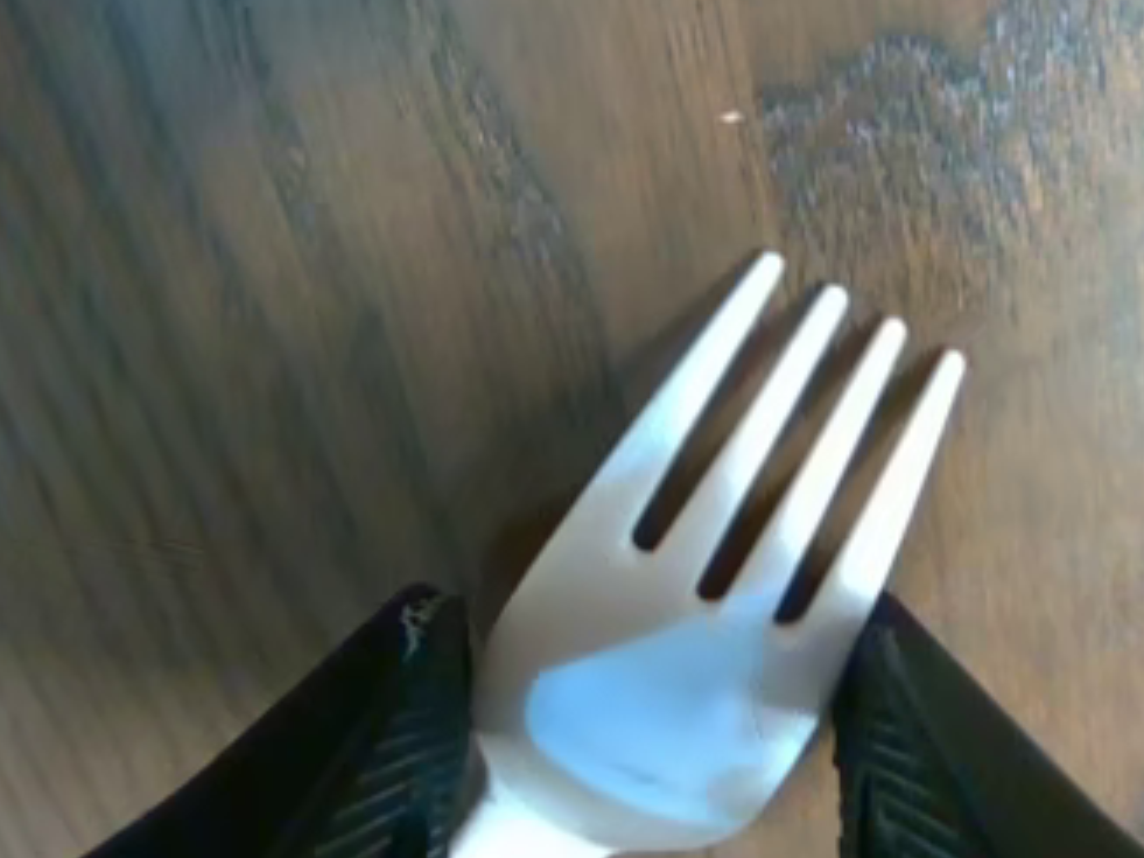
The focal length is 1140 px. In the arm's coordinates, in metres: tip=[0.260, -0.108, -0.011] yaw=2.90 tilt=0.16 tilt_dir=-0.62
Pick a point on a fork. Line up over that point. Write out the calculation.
Fork: pixel (645, 688)
Spot straight below the gripper: (638, 685)
Error right in the image ≈ 0.001 m
Error up in the image ≈ 0.003 m
Image right, in the arm's axes = (cos(yaw), sin(yaw)) = (cos(2.90), sin(2.90)) = (-0.971, 0.239)
Image up, in the arm's axes = (-sin(yaw), cos(yaw)) = (-0.239, -0.971)
Move = error right * image right + error up * image up = 0.001 * (-0.971, 0.239) + 0.003 * (-0.239, -0.971) = (-0.002, -0.003) m
New position = tip + move = (0.260, -0.108) + (-0.002, -0.003) = (0.258, -0.111) m
Distance to move = sqrt((-0.002)^2 + (-0.003)^2) = 0.004 m
Lined up before moving (within 0.02 m)? 0.004 < 0.02, so yes
